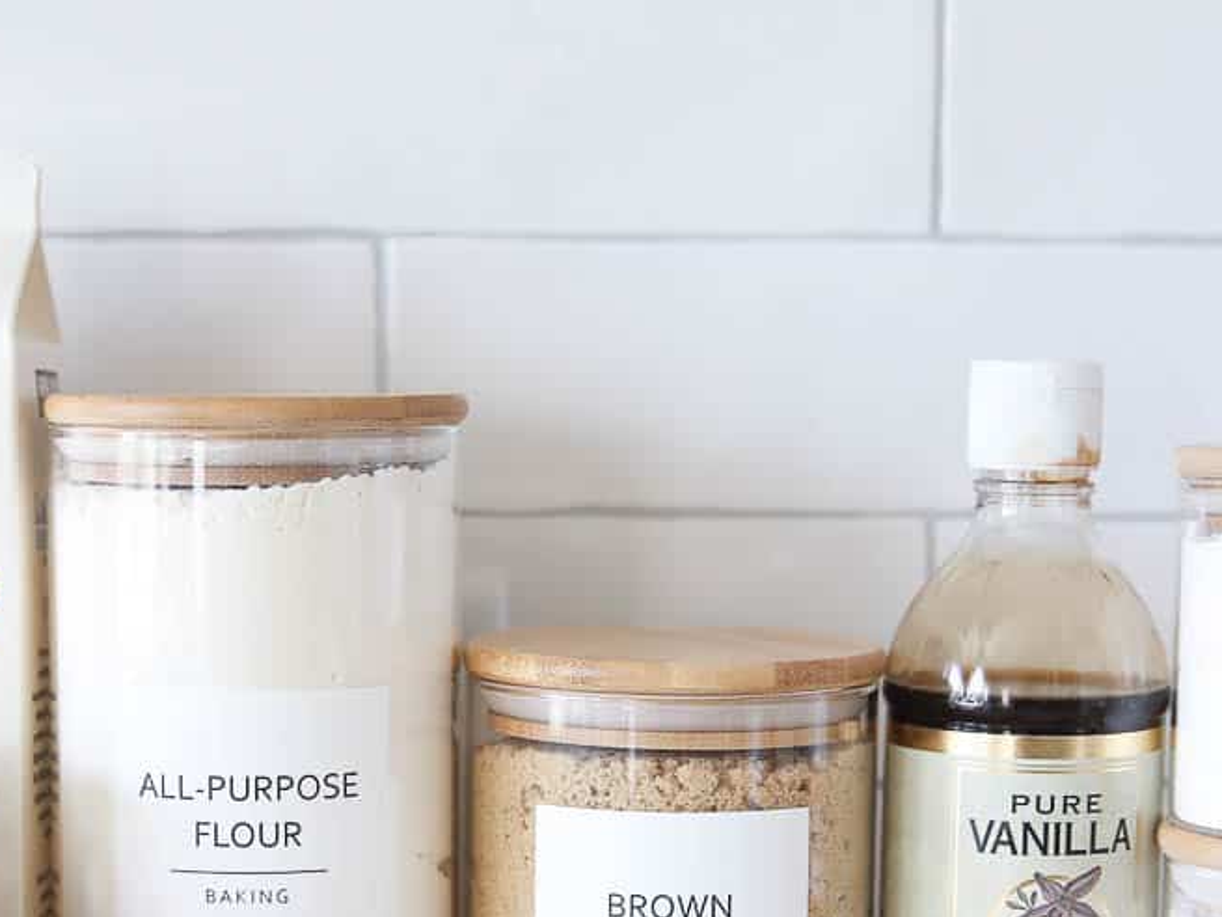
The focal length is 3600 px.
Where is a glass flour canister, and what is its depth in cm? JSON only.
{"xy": [254, 757], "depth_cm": 80.7}
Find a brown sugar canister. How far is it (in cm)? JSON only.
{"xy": [680, 878], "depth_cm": 80.2}
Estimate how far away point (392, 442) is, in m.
0.813
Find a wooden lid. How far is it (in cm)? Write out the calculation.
Pixel: (256, 412)
Endpoints: (45, 412), (462, 412)
Size in pixels = 462 - 45 = 417 px
Physical size ≈ 9.2 cm
Depth = focal length * physical size / size in pixels = 3600 * 9.2 / 417 = 79.4 cm
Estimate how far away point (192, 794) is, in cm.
81.0
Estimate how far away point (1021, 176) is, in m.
0.904
